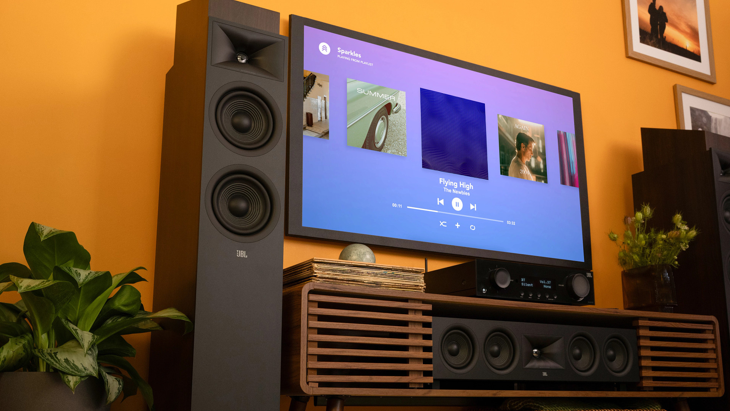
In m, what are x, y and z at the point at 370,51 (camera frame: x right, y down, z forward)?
(0.02, -0.52, 2.22)

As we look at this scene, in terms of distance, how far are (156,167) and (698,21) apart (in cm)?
270

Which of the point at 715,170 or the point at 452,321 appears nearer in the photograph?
the point at 452,321

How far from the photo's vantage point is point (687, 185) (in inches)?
92.9

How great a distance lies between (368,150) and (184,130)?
2.37ft

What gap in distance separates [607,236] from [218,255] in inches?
72.1

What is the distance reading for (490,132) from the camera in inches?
94.6

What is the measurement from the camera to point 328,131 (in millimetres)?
2063

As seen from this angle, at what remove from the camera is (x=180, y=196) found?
1532 millimetres

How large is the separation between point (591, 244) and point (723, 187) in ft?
1.71

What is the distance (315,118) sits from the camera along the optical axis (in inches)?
80.6

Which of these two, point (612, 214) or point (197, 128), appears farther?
point (612, 214)

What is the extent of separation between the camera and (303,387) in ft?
4.60

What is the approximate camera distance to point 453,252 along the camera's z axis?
221cm

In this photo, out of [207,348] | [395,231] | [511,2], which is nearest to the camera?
[207,348]

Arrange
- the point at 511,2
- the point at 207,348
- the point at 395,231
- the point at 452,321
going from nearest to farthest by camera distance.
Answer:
the point at 207,348
the point at 452,321
the point at 395,231
the point at 511,2

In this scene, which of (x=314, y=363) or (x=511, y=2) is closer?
(x=314, y=363)

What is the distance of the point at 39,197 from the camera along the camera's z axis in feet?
5.50

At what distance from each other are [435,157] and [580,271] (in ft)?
2.13

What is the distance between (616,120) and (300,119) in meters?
1.52

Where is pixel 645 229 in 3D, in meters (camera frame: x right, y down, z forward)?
(1.09, 0.09, 2.52)

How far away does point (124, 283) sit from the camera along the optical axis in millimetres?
1442

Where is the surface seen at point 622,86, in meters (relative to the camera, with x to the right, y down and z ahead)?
(1.14, -0.53, 2.88)
